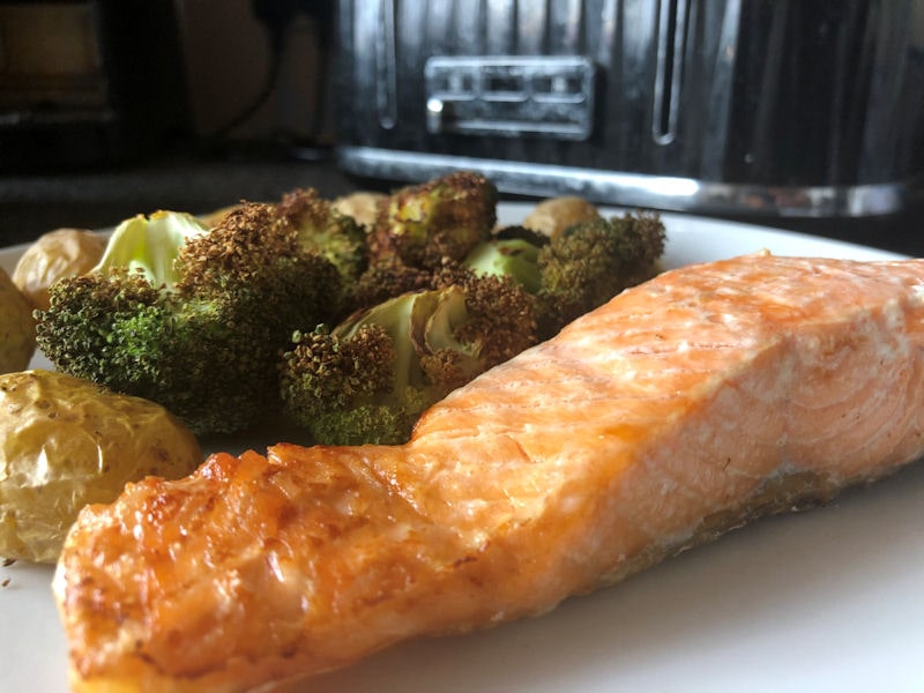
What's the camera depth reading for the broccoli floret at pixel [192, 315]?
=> ~25.6 centimeters
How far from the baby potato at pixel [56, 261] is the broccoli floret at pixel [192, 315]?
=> ~6.7 centimeters
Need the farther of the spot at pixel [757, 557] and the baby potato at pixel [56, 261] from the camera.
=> The baby potato at pixel [56, 261]
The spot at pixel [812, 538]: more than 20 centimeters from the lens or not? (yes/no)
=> Yes
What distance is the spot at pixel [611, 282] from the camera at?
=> ~30.5 centimeters
